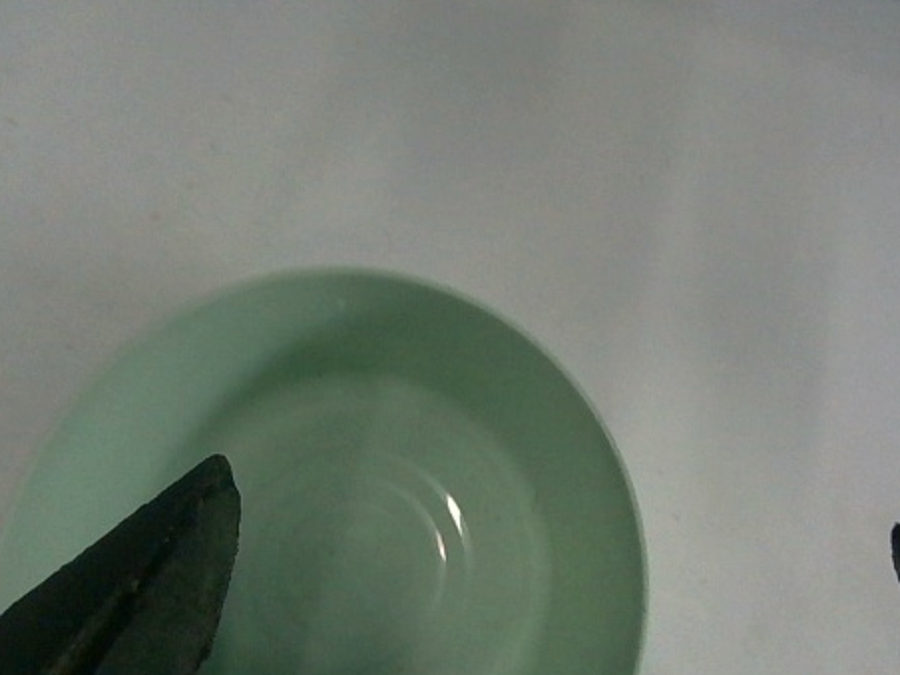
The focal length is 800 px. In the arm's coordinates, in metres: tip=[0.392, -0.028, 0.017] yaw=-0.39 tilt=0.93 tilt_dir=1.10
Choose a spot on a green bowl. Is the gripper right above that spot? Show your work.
Green bowl: pixel (365, 530)
Going straight down, the gripper lands at: (494, 558)
Offset right in the image ≈ -0.031 m
Offset up in the image ≈ 0.006 m
Image right, in the arm's axes = (cos(yaw), sin(yaw)) = (cos(-0.39), sin(-0.39)) = (0.925, -0.380)
Image up, in the arm's axes = (-sin(yaw), cos(yaw)) = (0.380, 0.925)
Move = offset right × image right + offset up × image up = -0.031 × (0.925, -0.380) + 0.006 × (0.380, 0.925) = (-0.026, 0.017) m
Target = tip + move = (0.392, -0.028) + (-0.026, 0.017) = (0.366, -0.011) m
Length of the move = √((-0.026)² + 0.017²) = 0.031 m
Lined up (within 0.02 m)? 0.031 ≥ 0.02, so no
